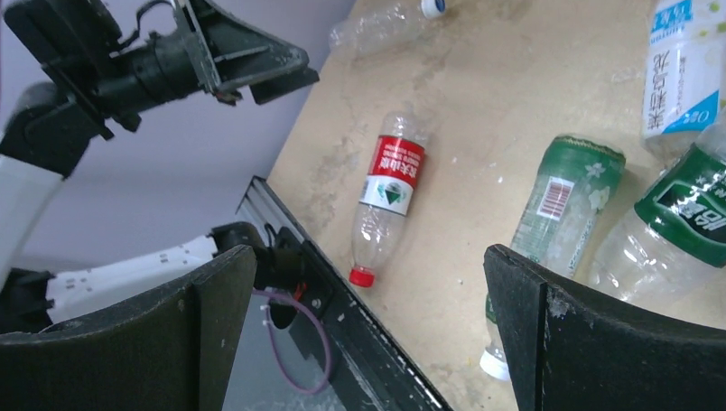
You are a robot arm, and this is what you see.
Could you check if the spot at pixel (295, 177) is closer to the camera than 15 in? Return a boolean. False
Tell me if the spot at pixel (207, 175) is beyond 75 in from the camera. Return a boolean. False
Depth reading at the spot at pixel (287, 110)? Around 32.1 in
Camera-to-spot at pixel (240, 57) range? Around 13.4 in
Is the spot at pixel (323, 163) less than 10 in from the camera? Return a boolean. False
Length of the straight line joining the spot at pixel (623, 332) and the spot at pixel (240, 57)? Around 13.7 in
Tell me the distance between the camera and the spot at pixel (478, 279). Around 16.5 in
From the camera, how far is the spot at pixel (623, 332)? Around 2.6 in
